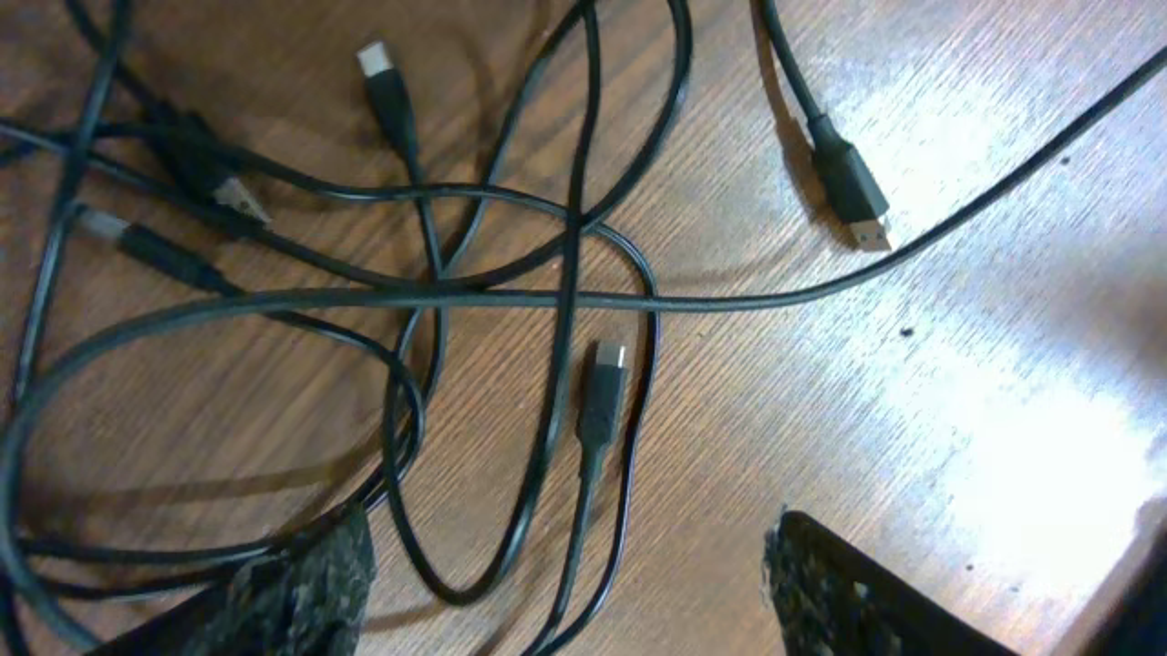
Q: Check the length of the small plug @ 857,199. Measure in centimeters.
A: ~5.2 centimeters
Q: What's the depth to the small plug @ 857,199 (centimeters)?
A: ~18.9 centimeters
